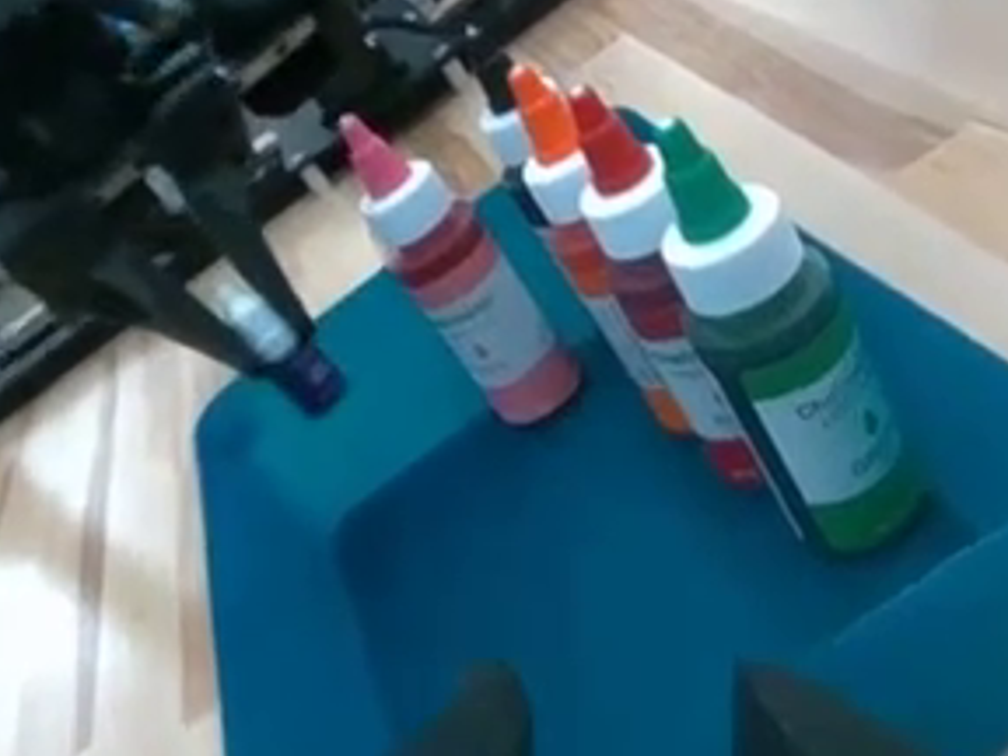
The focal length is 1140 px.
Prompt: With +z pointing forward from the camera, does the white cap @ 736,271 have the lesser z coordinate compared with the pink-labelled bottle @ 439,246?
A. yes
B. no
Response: A.

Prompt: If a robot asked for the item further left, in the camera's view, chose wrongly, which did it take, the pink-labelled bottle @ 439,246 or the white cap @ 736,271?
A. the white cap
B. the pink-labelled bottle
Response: A.

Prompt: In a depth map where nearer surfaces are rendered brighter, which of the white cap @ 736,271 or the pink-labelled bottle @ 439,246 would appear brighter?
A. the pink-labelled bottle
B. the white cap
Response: B.

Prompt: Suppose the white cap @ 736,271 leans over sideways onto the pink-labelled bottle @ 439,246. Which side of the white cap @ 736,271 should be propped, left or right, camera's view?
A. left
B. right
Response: A.

